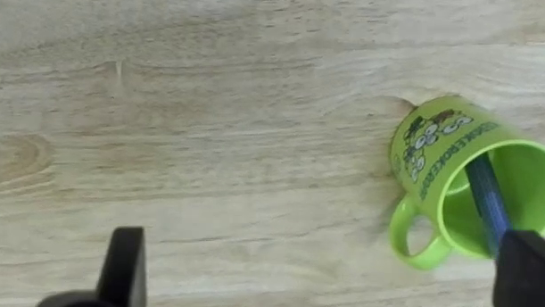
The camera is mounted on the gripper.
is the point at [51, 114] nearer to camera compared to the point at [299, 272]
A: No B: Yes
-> B: Yes
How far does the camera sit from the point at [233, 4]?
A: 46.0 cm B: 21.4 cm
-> A: 46.0 cm
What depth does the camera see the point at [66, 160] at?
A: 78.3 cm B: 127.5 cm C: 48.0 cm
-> C: 48.0 cm
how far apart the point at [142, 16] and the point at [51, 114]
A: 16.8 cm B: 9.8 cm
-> B: 9.8 cm
